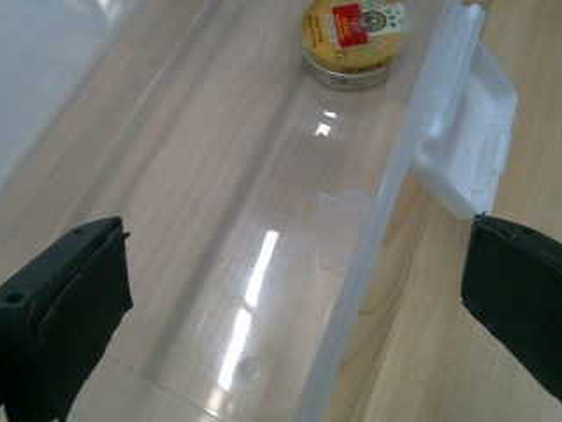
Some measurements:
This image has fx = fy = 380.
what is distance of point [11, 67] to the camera 11.7 inches
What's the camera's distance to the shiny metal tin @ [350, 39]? 9.5 inches
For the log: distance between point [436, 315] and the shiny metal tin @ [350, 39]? 6.7 inches
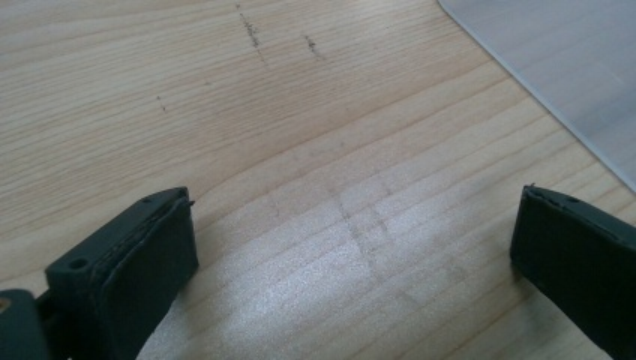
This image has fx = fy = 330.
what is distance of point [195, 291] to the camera 3.6 inches
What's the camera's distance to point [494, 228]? 3.9 inches
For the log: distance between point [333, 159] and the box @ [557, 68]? 3.8 inches
